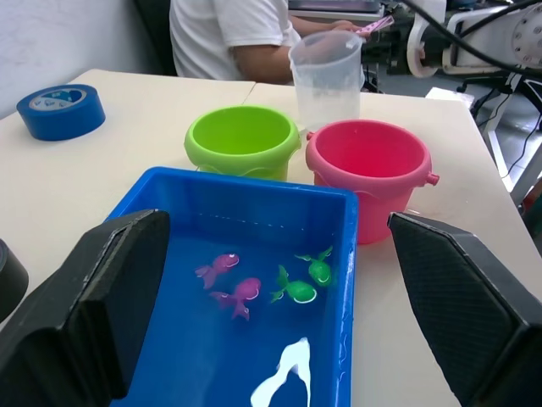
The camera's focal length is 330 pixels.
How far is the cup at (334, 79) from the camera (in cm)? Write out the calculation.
Real size ~ 9.1 cm
Edges: (294, 84), (363, 76)
Size in pixels = sqrt((363 - 294)**2 + (84 - 76)**2) = 69 px
Distance = focal length * real size / size in pixels = 330 * 9.1 / 69 = 43.5 cm
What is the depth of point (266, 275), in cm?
30.4
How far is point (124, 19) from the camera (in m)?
0.812
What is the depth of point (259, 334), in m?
0.261
